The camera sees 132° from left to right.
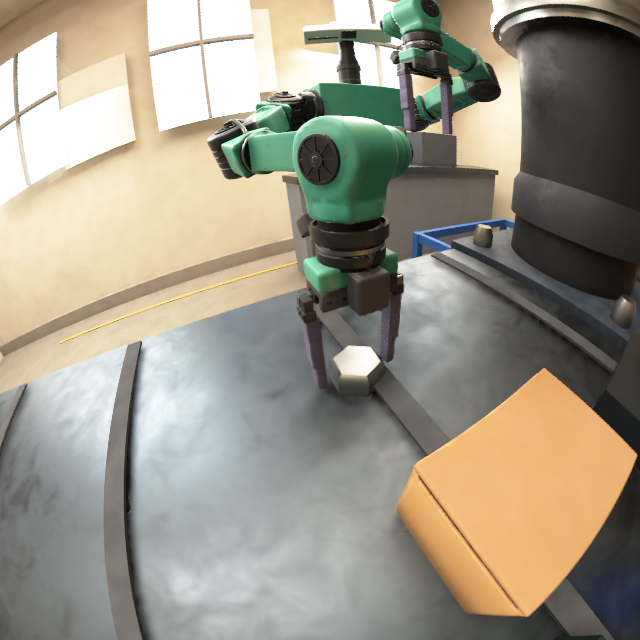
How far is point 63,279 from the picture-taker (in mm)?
2157

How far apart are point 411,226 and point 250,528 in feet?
8.810

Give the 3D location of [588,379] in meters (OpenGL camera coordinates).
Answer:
(0.386, -0.086, -0.262)

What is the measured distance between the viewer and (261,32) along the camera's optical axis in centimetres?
165.7

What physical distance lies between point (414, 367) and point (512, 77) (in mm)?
3904

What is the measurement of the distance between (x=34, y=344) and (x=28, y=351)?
13.3 centimetres

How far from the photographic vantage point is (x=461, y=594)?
10.9 cm

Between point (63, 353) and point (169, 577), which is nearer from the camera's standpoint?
point (169, 577)

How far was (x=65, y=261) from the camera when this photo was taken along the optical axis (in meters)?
2.088

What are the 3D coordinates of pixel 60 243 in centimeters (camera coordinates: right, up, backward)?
(-276.7, 81.6, -197.4)

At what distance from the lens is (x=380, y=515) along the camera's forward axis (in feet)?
0.648

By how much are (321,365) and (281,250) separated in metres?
2.893

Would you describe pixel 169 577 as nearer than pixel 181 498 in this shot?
Yes

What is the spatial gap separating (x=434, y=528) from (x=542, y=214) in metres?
0.604

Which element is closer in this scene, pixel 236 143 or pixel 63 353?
pixel 236 143

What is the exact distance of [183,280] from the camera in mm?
2736

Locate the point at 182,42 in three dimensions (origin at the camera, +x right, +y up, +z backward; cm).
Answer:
(-127.8, 258.0, -142.5)

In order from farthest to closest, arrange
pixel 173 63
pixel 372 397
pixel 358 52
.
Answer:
pixel 358 52 > pixel 173 63 > pixel 372 397

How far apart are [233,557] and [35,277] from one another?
3.691 metres

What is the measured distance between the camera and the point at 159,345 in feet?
1.422

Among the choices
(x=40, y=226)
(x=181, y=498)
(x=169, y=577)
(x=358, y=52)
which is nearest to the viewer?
(x=169, y=577)

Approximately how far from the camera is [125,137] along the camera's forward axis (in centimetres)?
176.1

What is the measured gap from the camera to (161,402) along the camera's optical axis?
0.326m
